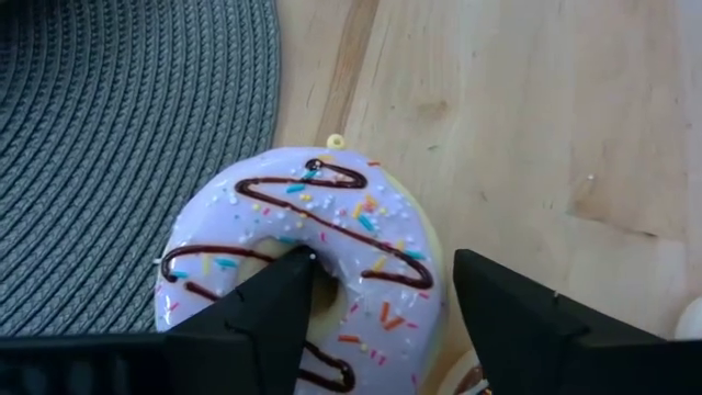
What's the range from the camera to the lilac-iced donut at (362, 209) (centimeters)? 9.8
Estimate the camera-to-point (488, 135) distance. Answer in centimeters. 13.9
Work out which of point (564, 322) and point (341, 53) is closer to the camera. point (564, 322)
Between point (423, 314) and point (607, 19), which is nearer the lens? point (423, 314)
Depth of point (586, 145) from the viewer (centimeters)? 13.9
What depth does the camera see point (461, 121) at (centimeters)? 14.0
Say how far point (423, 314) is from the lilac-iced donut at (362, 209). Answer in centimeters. 3.2
